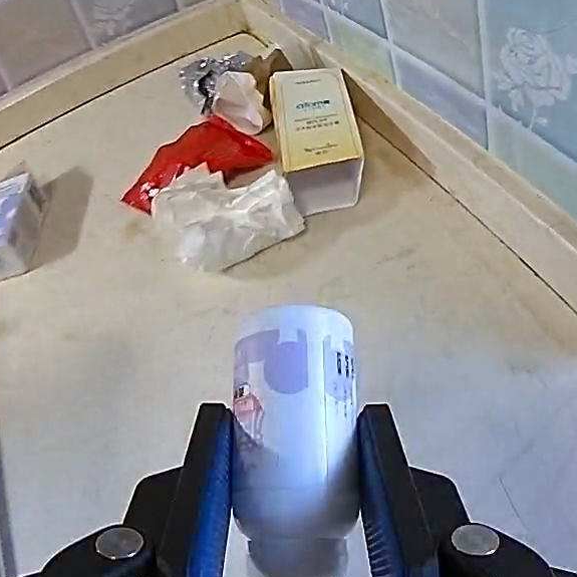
Q1. How wide should I open the fingers to get around the yellow box at pixel (316, 131), in cm? Number only.
A1. 4.7

Q2. How far back from the lens is the yellow box at pixel (316, 131), in cm? Number only.
A2. 34.9

